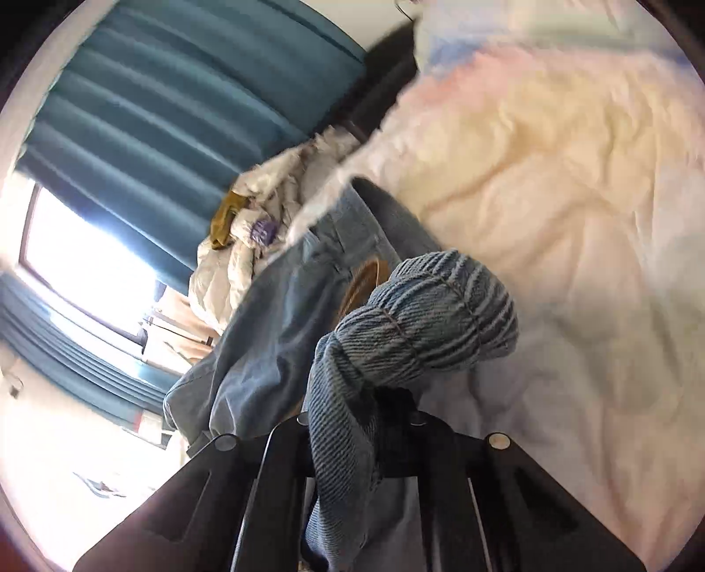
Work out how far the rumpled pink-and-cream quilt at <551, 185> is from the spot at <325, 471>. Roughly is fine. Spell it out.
twenty-five centimetres
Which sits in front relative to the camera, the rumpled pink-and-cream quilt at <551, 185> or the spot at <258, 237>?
the rumpled pink-and-cream quilt at <551, 185>
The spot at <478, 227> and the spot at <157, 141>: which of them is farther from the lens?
the spot at <157, 141>
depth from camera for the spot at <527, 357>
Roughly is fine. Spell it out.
fifteen centimetres
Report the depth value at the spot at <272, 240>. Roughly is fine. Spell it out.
eighty-eight centimetres
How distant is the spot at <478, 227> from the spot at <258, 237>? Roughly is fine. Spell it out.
seventy-nine centimetres
